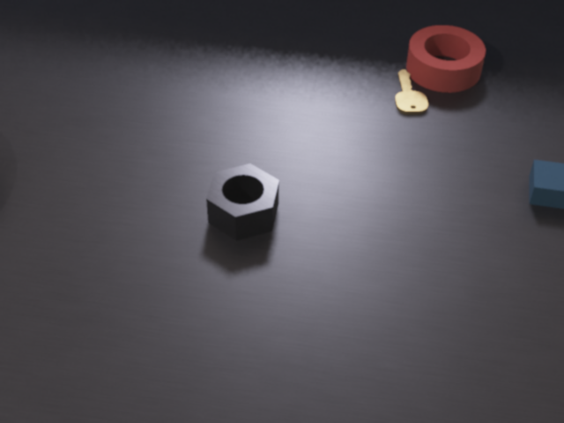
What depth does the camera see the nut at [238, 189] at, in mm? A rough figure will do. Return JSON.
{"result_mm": 531}
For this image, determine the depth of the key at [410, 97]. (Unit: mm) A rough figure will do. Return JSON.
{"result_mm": 603}
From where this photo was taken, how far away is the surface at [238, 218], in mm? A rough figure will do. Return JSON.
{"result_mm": 502}
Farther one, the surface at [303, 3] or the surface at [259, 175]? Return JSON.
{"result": "surface at [303, 3]"}
